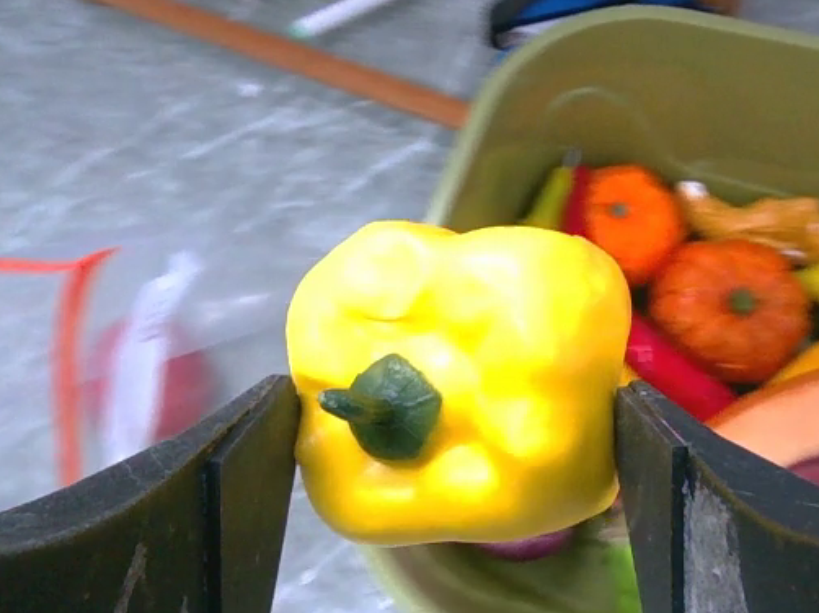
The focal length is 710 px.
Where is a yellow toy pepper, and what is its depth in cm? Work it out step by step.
Position in the image: (457, 330)
Edge pixels: (296, 383), (617, 383)
Span in pixels = 617 − 296 = 321 px
True span ≈ 6.3 cm
Depth = focal length × true span ÷ span in pixels = 710 × 6.3 ÷ 321 = 13.9 cm
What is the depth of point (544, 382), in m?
0.13
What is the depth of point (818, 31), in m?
0.50
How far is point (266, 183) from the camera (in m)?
0.50
